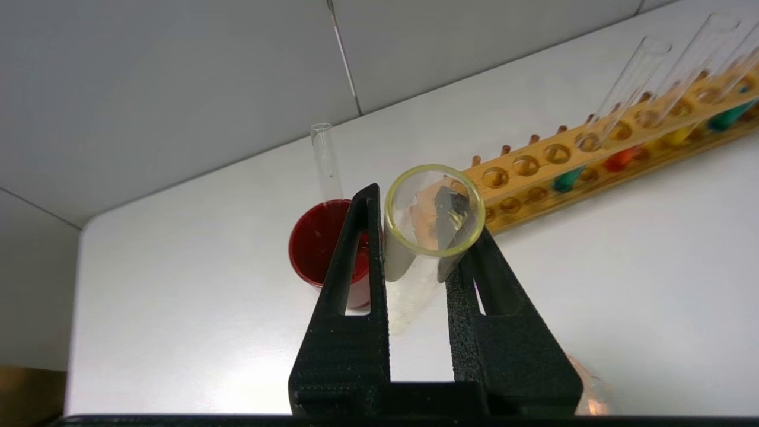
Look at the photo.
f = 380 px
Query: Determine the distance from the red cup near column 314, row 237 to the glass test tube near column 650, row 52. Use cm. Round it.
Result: Roughly 29 cm.
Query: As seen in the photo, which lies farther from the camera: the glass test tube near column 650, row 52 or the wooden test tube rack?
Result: The wooden test tube rack.
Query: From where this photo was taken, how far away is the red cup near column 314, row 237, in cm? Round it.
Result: Roughly 36 cm.
